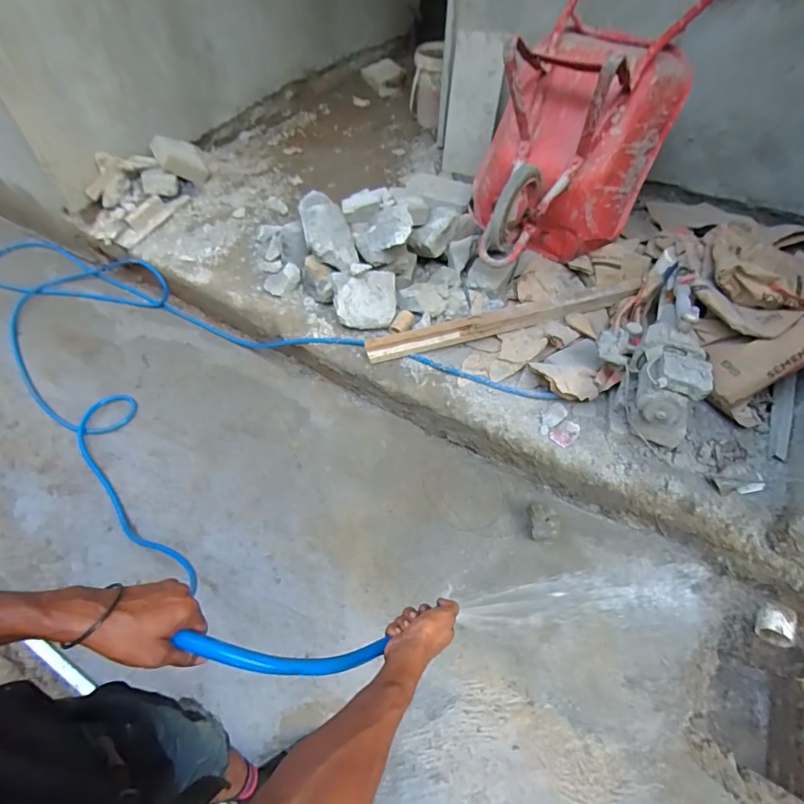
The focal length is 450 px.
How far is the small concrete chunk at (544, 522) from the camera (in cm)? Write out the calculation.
Edge pixels: (541, 503), (541, 542)
Real span: about 12.6 cm
Apparent span = 542 - 503 = 39 px
Depth = focal length * real span / apparent span = 450 * 12.6 / 39 = 145.4 cm
